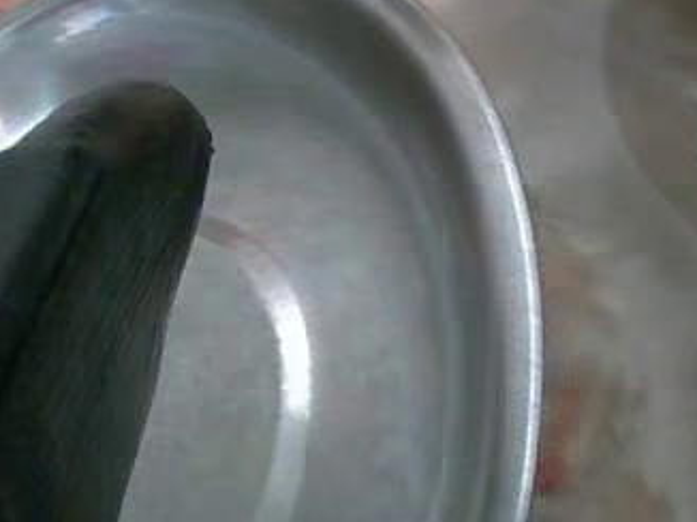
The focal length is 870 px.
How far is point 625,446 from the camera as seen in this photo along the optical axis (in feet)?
0.375

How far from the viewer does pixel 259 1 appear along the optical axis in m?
0.166

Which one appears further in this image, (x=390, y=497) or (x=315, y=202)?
(x=315, y=202)

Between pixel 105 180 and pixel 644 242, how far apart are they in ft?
0.275

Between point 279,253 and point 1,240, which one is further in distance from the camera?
point 279,253

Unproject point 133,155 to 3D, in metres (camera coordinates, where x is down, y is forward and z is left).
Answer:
(-0.010, 0.079, 0.019)

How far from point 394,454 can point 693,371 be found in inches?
1.78

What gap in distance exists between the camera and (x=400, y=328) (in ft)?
0.454

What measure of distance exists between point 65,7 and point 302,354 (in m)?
0.100

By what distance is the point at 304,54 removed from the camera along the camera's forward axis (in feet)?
0.537

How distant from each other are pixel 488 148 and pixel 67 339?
0.061 m

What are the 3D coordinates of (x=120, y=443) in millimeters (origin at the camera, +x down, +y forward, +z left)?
(15, 76, 19)

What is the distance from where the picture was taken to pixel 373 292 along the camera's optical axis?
14.5 cm

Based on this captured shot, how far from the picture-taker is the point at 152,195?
0.082 m

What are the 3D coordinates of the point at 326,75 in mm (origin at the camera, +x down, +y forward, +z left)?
(-35, 161, 4)

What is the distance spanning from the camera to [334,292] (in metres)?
0.150

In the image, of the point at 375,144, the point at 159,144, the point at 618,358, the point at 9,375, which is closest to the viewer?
the point at 9,375

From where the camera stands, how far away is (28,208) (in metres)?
0.068

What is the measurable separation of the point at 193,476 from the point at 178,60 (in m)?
0.087

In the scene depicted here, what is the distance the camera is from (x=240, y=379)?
0.151 metres

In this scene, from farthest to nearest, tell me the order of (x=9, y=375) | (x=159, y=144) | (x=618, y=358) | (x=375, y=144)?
(x=375, y=144)
(x=618, y=358)
(x=159, y=144)
(x=9, y=375)
